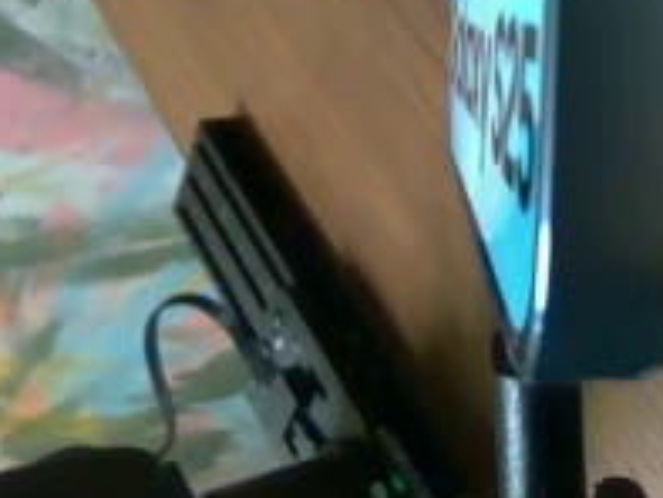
The distance from the camera to the spot at [203, 163] is 53.4 centimetres.
The depth of the spot at [287, 354] is 47.1 centimetres.
From where the picture was taken, the spot at [163, 102] is about 61.6 centimetres away.
